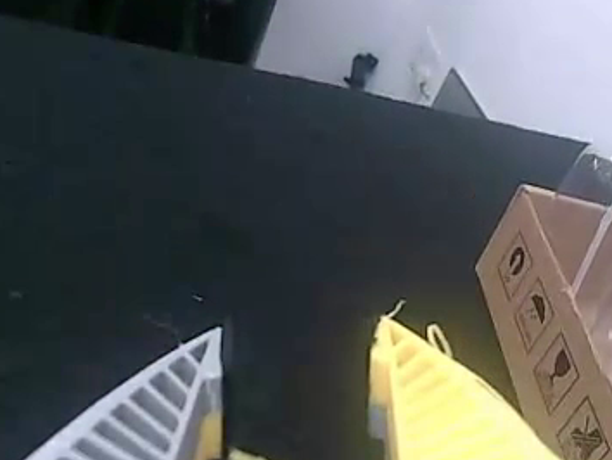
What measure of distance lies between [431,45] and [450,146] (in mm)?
1211

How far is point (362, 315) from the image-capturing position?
0.33 m

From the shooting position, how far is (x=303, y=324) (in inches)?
12.29

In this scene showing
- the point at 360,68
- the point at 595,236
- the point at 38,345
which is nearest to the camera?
the point at 38,345

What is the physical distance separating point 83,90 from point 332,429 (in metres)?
0.21

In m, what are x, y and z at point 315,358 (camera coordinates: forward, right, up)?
(0.300, 0.004, -0.049)

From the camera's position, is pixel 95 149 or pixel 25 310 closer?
pixel 25 310

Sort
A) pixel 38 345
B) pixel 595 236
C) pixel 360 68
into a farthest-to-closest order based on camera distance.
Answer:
pixel 360 68 > pixel 595 236 > pixel 38 345

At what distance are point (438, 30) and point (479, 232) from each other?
4.163 feet

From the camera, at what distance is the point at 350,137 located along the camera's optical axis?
17.24 inches

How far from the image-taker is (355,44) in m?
1.83

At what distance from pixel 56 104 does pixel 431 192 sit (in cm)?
19.6

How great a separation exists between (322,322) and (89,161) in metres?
0.12

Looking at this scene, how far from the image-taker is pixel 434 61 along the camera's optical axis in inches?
63.58

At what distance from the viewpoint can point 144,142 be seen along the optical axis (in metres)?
0.37

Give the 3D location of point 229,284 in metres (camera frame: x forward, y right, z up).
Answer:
(0.314, -0.031, -0.022)

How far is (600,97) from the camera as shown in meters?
1.11

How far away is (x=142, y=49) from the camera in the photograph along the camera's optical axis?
1.415 ft

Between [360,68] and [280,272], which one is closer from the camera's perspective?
[280,272]

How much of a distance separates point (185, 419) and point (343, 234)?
26.4cm

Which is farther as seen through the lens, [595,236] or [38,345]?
[595,236]

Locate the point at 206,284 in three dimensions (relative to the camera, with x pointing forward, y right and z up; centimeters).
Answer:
(31.0, -3.9, -2.1)

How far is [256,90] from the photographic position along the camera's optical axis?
0.44 metres
